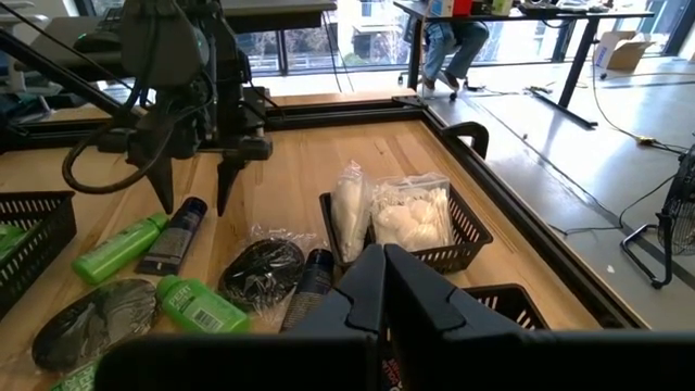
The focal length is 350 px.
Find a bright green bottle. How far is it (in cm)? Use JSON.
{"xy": [98, 264], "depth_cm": 34.9}
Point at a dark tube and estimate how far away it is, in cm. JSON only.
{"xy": [163, 261], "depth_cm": 36.6}
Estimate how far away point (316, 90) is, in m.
3.13
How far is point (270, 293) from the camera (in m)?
0.34
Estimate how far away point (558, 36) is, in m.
3.50
